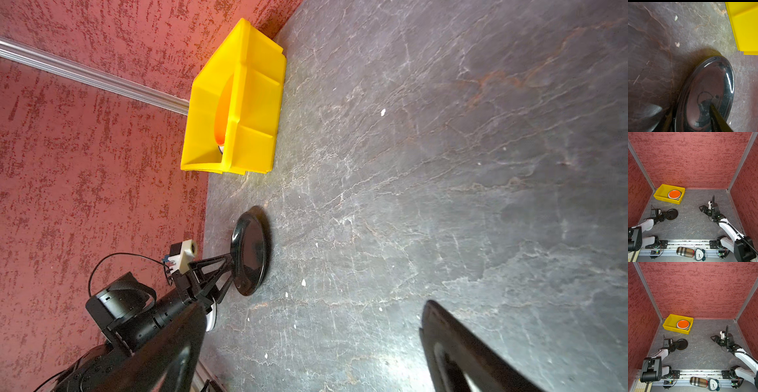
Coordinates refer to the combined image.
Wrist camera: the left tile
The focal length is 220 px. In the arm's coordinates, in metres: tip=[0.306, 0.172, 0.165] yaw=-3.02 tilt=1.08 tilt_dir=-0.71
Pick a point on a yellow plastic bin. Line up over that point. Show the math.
Yellow plastic bin: pixel (259, 111)
Where the gripper would land: (446, 282)
Gap right in the picture: about -0.248 m
Gap up in the picture: about 0.249 m
Picture right, in the arm's axes = (cos(yaw), sin(yaw)) = (cos(-3.02), sin(-3.02)) = (-0.993, -0.121)
Picture up, in the arm's axes = (-sin(yaw), cos(yaw)) = (0.121, -0.993)
Move = gap right * picture right + gap up * picture up = -0.248 * (-0.993, -0.121) + 0.249 * (0.121, -0.993) = (0.276, -0.217) m
Goal = tip + move = (0.306, 0.172) + (0.276, -0.217) = (0.582, -0.045) m
Distance to move = sqrt(0.276^2 + (-0.217)^2) = 0.351 m
Lined up before moving (within 0.02 m)? 0.351 >= 0.02, so no
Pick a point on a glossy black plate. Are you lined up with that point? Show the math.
Glossy black plate: pixel (250, 250)
Where the gripper would land: (446, 282)
Gap right in the picture: about -0.350 m
Gap up in the picture: about 0.024 m
Picture right, in the arm's axes = (cos(yaw), sin(yaw)) = (cos(-3.02), sin(-3.02)) = (-0.993, -0.121)
Picture up, in the arm's axes = (-sin(yaw), cos(yaw)) = (0.121, -0.993)
Move = gap right * picture right + gap up * picture up = -0.350 * (-0.993, -0.121) + 0.024 * (0.121, -0.993) = (0.350, 0.019) m
Goal = tip + move = (0.306, 0.172) + (0.350, 0.019) = (0.656, 0.191) m
Distance to move = sqrt(0.350^2 + 0.019^2) = 0.351 m
Lined up (within 0.02 m)? 0.351 >= 0.02, so no
